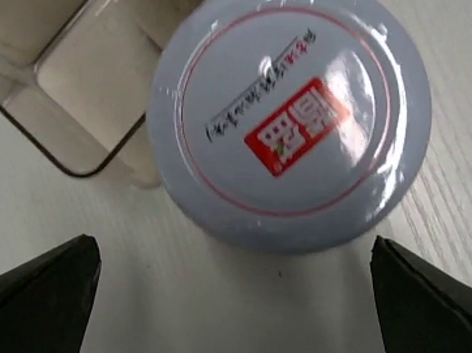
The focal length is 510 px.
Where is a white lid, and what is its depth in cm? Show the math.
Position in the image: (291, 106)
Edges: (153, 90), (427, 138)
Apparent span = √((427 - 153)² + (138 - 90)²) = 278 px
Actual span ≈ 5.8 cm
Distance = focal length × actual span / apparent span = 510 × 5.8 / 278 = 10.6 cm
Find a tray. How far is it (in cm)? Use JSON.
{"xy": [30, 21], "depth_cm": 21.1}
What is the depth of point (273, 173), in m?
0.106
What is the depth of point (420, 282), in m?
0.109
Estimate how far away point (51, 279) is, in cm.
11.5
